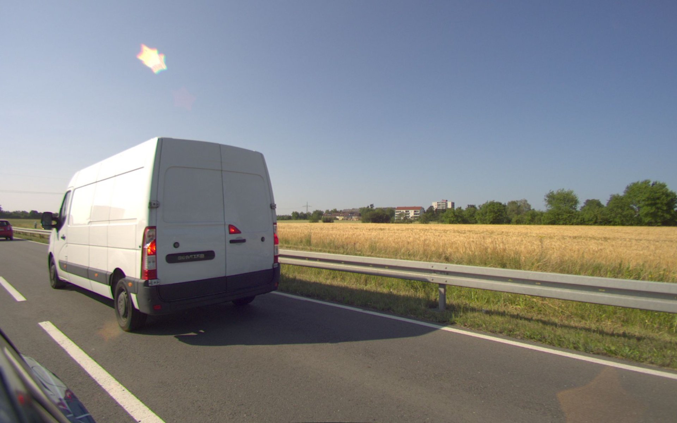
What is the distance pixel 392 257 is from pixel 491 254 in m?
8.34

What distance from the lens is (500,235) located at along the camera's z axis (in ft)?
62.2

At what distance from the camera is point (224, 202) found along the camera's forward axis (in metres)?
3.23

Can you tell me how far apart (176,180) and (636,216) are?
4006 inches

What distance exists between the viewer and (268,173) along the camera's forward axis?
3610 millimetres

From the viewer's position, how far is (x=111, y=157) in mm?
5363

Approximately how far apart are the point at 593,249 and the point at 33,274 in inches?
712

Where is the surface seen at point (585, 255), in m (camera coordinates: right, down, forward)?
(7.70, 1.34, 10.74)

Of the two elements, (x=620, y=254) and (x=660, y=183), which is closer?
(x=620, y=254)

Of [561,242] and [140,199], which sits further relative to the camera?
[561,242]

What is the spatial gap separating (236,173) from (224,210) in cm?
38

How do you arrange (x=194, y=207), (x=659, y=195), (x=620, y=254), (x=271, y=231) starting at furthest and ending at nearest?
(x=659, y=195)
(x=620, y=254)
(x=271, y=231)
(x=194, y=207)

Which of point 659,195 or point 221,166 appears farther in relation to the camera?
point 659,195

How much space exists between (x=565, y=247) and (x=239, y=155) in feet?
47.5

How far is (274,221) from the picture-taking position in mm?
3597

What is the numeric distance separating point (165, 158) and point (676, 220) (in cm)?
10275

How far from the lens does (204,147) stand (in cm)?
324

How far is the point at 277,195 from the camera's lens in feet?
12.0

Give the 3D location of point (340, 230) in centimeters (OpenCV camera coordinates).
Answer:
(9, 24, 441)

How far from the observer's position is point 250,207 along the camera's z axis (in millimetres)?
3444

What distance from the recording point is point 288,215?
3.73 m

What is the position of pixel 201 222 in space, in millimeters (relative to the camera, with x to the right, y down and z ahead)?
(-1148, 103, 3057)

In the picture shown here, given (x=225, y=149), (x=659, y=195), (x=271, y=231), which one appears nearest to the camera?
(x=225, y=149)
